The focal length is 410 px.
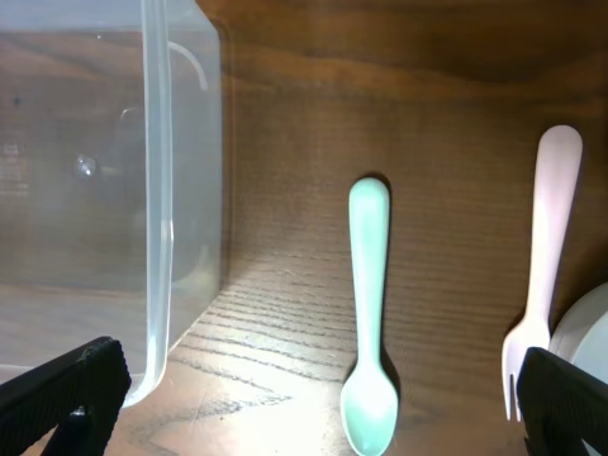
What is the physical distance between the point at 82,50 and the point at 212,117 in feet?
0.29

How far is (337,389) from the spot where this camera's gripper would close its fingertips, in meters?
0.17

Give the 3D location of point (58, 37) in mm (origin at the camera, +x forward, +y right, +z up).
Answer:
(249, -147, 114)

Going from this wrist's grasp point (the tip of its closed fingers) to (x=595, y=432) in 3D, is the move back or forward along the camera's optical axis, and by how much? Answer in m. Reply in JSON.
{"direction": "back", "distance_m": 0.027}

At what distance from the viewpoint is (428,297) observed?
0.768 ft

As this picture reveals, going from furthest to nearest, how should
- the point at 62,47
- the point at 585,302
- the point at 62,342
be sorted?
the point at 62,342 > the point at 62,47 > the point at 585,302

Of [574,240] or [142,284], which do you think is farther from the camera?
[142,284]

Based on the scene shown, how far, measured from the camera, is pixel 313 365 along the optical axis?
0.25m

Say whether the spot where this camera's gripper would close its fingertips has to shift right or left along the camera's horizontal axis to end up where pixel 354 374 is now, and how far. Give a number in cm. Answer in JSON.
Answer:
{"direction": "right", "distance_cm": 2.7}

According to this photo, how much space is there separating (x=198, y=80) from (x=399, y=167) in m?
0.13

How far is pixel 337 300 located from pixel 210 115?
0.430 feet

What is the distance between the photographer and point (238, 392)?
0.847 ft

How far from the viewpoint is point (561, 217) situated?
0.702 ft

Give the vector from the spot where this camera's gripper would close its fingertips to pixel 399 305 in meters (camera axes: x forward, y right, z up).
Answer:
(0.142, 0.053, -0.011)

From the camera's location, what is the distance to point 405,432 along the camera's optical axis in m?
0.24

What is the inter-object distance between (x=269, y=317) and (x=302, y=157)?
97 millimetres

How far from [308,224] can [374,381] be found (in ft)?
0.33

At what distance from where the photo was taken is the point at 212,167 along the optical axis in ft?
0.80

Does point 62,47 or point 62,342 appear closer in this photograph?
point 62,47

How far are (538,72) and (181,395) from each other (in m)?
0.28

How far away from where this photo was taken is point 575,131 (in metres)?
0.21

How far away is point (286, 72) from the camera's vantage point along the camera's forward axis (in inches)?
9.11

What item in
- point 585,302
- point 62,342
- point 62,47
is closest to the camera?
point 585,302

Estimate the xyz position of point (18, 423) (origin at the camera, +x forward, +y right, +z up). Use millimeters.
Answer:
(66, -45, -31)

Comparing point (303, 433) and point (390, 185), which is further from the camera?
point (303, 433)

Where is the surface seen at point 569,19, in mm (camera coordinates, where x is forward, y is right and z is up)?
(206, 138, 108)

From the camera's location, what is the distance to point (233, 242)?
0.25 meters
